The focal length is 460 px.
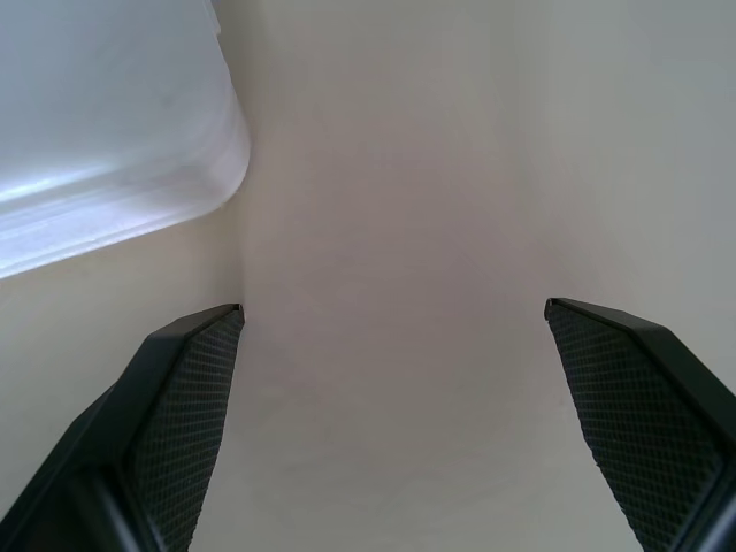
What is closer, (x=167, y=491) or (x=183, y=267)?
(x=167, y=491)

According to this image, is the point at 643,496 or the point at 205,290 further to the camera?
the point at 205,290

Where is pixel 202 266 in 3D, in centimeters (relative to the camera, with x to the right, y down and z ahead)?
(-3.7, -0.2, 10.5)

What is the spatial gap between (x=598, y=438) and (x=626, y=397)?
0.52 inches

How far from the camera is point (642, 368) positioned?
0.069 m

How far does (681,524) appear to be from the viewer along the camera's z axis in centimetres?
6.1

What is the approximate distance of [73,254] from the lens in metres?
0.101

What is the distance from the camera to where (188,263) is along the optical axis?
4.12 inches

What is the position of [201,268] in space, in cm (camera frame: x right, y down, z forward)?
(-3.7, -0.2, 10.5)

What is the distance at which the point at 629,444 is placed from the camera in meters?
0.074

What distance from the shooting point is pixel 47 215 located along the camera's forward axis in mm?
87

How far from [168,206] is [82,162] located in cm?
2.0

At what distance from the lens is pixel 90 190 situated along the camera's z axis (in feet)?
0.275

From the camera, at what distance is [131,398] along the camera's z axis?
0.203 feet

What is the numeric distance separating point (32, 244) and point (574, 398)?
0.114 meters

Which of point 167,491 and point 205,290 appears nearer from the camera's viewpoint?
point 167,491

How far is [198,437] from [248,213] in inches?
2.19

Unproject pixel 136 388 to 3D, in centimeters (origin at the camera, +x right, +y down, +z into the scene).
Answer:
(-3.2, 1.6, 6.4)

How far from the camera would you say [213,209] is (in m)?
0.108

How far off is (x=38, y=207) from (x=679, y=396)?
0.361ft
